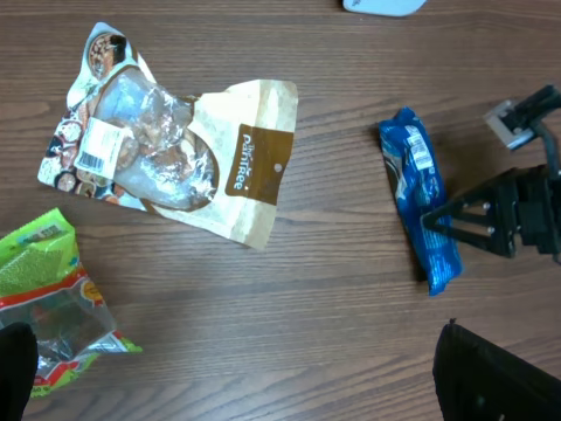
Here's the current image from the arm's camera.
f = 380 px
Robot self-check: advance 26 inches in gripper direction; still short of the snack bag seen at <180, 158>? No.
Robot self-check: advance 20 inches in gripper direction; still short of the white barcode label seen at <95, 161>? No.
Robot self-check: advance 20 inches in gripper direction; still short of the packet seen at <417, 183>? No.
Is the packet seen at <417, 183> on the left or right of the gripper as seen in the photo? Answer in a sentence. To bring the tool in line with the packet seen at <417, 183>, nudge it right.
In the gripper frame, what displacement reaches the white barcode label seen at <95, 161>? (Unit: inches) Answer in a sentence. In the gripper frame, the offset from the fingertips to the white barcode label seen at <95, 161> is 4.9 inches left, 1.5 inches down and 10.2 inches forward.
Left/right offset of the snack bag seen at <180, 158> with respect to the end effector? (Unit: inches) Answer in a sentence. In the left-right direction, the snack bag seen at <180, 158> is displaced from the claw by 1.9 inches left.
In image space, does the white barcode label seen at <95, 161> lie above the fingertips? Yes.
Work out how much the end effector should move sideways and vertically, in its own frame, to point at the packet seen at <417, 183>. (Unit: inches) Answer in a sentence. In the gripper's frame, pointing the fingers straight at the packet seen at <417, 183> calls for a shift of 7.6 inches right and 2.9 inches down.
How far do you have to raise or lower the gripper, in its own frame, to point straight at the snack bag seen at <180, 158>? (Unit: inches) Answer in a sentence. The up/down move of the end effector in its own frame that lines it up with the snack bag seen at <180, 158> is 1.6 inches down.
